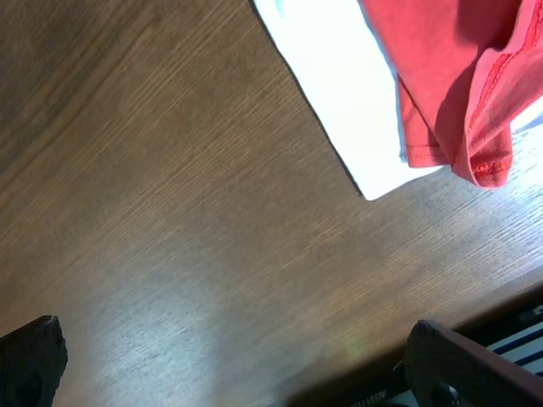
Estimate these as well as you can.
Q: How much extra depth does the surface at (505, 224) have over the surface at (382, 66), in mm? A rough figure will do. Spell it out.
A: forty-seven millimetres
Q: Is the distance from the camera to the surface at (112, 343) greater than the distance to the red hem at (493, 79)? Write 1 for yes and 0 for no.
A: 1
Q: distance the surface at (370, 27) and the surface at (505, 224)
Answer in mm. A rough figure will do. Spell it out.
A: one hundred sixty-four millimetres
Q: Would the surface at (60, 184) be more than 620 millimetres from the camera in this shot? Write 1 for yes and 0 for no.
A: 0
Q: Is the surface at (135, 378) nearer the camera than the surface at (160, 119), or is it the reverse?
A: the surface at (160, 119)
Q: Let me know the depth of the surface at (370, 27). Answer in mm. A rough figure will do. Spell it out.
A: two hundred eleven millimetres
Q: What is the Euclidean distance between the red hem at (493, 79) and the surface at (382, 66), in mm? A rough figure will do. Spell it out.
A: fifty-nine millimetres
